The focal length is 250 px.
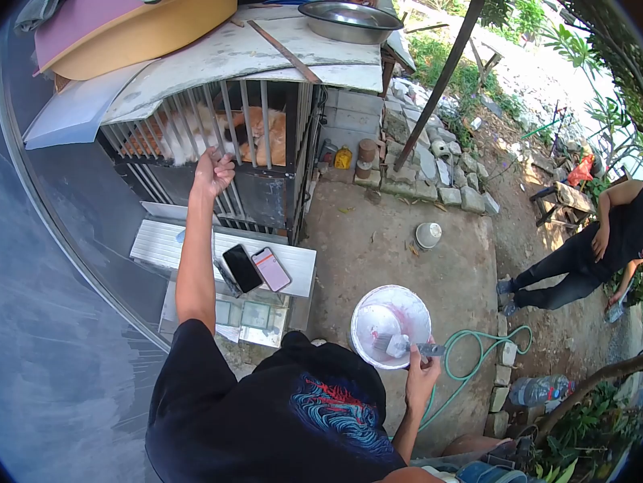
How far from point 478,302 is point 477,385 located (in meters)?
0.621

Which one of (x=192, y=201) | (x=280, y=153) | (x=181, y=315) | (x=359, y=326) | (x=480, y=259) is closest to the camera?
(x=181, y=315)

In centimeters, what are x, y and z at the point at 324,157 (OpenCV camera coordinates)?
(2.1, -59.5, 169.1)

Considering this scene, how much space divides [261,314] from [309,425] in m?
0.843

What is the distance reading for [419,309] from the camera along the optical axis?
1.604 feet

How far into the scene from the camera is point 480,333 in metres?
1.426

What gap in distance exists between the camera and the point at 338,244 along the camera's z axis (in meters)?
1.616

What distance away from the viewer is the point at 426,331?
458 millimetres

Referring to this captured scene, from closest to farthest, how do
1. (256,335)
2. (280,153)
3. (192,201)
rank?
(192,201) < (280,153) < (256,335)

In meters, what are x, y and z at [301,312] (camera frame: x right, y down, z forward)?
(-0.114, 0.397, 1.350)

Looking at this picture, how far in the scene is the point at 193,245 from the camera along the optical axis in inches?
16.06

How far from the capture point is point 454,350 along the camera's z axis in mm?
1368

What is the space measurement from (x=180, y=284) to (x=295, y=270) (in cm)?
44.3

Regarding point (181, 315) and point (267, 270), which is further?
point (267, 270)

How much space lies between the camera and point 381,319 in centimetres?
60.7

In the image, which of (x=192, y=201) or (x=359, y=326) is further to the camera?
(x=359, y=326)

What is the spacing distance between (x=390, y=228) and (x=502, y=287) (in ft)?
3.410

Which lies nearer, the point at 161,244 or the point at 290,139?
the point at 290,139

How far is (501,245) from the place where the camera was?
5.875ft

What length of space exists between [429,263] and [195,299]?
160.0 centimetres

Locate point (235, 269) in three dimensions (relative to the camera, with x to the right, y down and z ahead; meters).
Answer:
(-0.422, 0.136, 1.171)

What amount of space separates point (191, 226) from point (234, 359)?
114.7cm

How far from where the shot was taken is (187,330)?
304 millimetres
